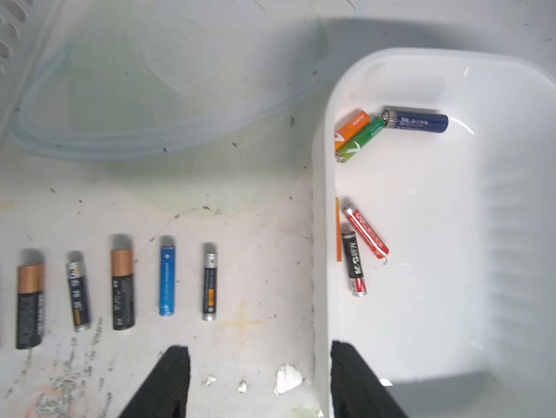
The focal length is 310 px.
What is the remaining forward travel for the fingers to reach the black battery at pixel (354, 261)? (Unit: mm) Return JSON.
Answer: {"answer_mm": 104}
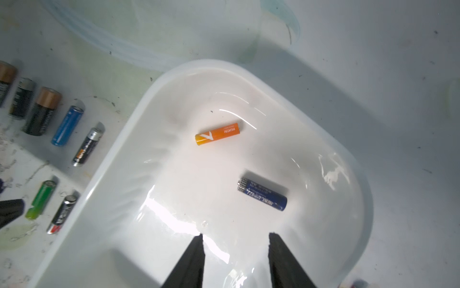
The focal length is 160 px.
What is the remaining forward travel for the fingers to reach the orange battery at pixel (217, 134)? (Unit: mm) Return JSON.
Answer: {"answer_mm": 81}
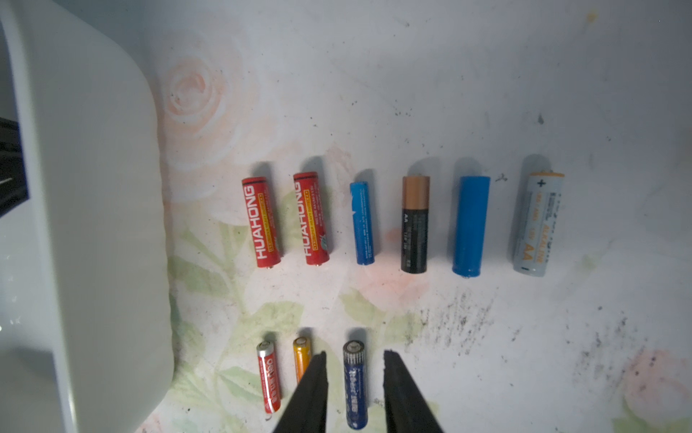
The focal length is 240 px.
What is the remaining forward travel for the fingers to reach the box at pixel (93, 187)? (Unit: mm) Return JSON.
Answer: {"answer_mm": 37}
